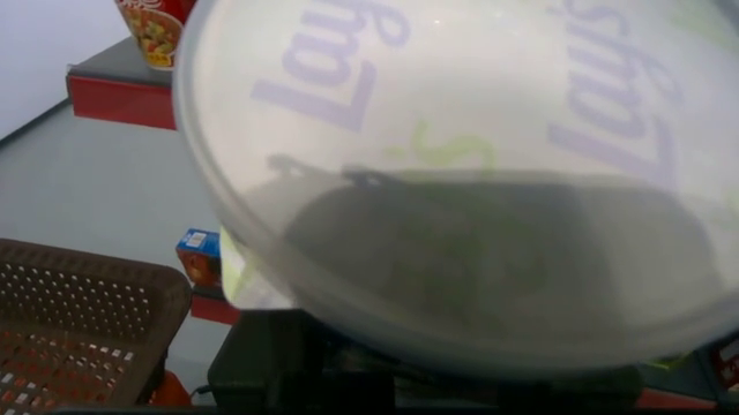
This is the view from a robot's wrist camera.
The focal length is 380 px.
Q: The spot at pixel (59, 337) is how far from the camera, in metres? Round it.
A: 0.31
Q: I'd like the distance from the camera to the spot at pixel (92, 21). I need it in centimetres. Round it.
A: 162
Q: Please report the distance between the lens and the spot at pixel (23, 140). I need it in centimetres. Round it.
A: 142
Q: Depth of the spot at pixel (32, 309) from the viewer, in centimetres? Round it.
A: 30
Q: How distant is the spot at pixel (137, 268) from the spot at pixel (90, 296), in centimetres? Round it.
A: 5
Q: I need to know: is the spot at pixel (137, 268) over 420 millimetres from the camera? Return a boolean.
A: False
